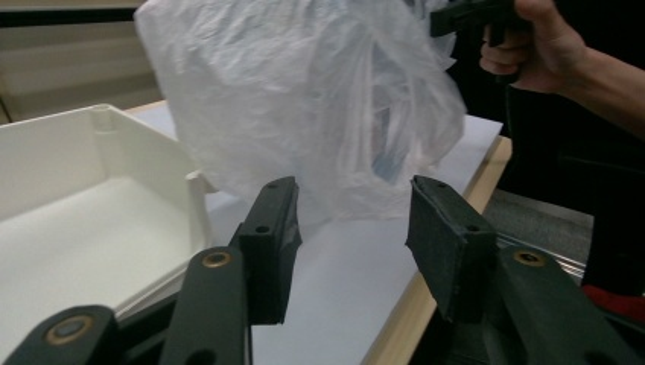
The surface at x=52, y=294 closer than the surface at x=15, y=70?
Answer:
Yes.
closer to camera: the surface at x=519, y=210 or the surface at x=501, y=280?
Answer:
The surface at x=501, y=280.
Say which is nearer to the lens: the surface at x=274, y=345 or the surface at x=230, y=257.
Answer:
The surface at x=230, y=257.
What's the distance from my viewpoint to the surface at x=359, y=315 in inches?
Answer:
9.6in.
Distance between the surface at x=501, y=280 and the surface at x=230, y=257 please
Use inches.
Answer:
2.2in.
